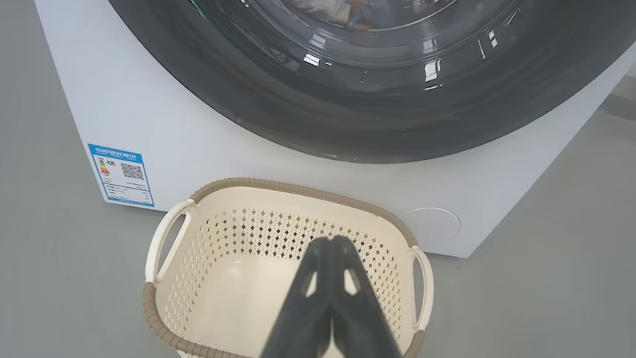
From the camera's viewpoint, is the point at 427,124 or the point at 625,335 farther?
the point at 625,335

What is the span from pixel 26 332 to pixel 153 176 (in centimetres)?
21.9

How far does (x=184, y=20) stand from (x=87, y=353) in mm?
369

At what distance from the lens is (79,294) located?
45.0 cm

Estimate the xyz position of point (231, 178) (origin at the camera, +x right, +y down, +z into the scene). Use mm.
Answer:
(-104, 0, 450)

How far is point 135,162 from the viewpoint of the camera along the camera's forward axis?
18.29 inches

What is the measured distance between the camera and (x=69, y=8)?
0.337 meters

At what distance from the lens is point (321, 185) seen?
18.74 inches

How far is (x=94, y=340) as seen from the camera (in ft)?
1.366

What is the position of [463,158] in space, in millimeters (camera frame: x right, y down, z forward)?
(178, -24, 430)

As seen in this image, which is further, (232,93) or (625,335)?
(625,335)

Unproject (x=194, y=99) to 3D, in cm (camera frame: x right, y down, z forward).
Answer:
(-13.0, -8.4, 39.5)

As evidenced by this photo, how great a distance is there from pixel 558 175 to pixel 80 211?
0.953 metres

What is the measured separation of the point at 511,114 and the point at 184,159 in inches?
14.65

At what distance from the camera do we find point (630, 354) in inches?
20.00

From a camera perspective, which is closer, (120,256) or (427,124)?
(427,124)

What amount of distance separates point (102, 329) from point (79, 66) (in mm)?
293

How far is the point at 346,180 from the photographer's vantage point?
466 mm

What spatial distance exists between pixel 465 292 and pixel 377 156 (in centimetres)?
30.2

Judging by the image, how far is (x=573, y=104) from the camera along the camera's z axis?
36.7cm

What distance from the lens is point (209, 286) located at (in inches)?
19.14
